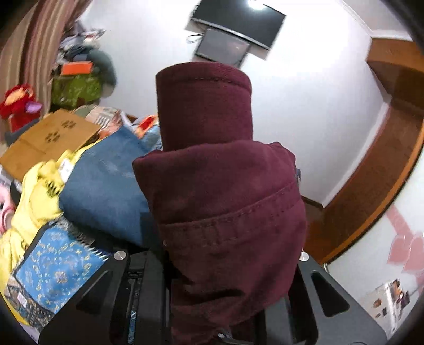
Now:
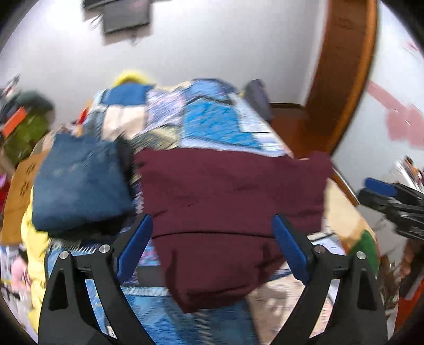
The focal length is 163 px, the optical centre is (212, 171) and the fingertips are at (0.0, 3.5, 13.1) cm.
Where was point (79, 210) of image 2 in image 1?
[121, 223]
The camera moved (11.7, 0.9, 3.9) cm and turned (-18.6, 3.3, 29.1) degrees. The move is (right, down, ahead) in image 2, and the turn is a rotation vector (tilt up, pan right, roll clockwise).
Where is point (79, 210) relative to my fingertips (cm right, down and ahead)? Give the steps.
In image 1: (121, 223)
Lens distortion: too large to triangulate
Depth ~ 21.1 cm
Right of the camera ~ -23.7 cm
Down from the camera ~ 6.9 cm
From the fingertips = (right, down, depth) - fingertips = (-23.7, 6.9, 21.1) - (0.0, 3.5, 13.1) = (-23.7, 3.4, 8.0) cm
Is that point where the fingertips would close? no
